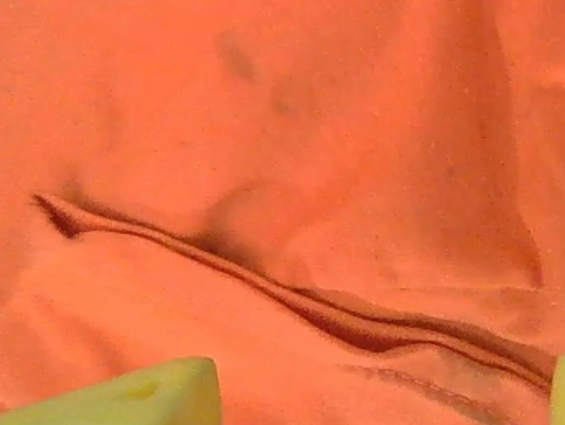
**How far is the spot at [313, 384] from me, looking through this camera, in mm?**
Around 178 mm.

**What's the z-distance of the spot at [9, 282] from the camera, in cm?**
Around 22 cm.

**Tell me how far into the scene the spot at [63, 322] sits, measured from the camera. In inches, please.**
Around 8 in.

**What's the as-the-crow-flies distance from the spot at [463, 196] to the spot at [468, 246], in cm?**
Around 1 cm.

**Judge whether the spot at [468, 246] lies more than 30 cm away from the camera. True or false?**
False.

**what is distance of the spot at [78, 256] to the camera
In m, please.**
Around 0.18 m.

